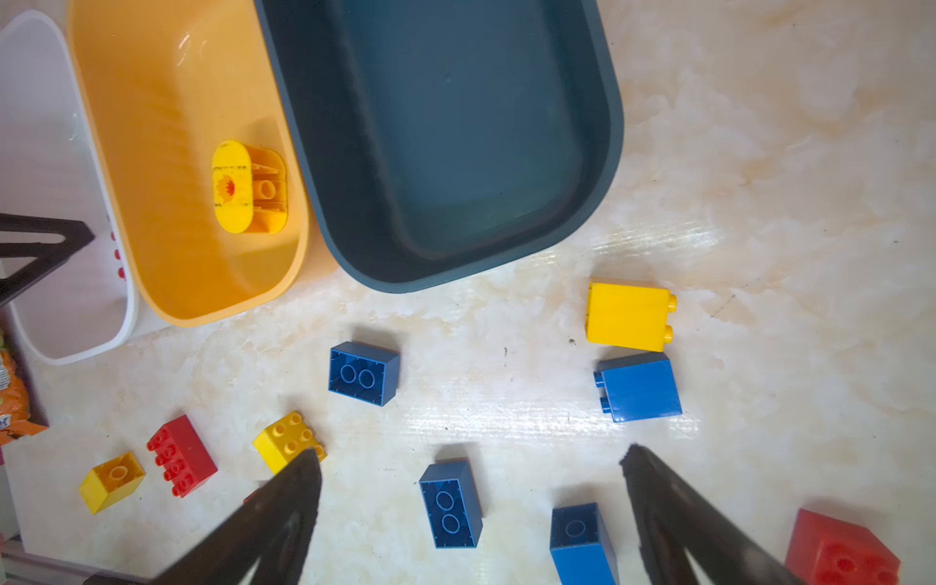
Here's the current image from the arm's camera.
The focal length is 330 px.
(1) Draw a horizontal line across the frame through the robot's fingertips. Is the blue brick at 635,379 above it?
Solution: yes
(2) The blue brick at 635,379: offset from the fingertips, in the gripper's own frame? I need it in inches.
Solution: 4 to the right / 2 down / 3 forward
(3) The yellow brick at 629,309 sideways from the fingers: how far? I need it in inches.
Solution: 3 to the right
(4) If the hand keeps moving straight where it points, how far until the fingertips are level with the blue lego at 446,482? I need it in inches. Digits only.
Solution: 3
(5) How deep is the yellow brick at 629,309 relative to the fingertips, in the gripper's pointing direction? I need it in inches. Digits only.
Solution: 3
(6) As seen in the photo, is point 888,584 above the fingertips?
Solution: no
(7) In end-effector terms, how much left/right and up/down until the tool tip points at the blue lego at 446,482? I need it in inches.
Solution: 1 to the left / 5 down
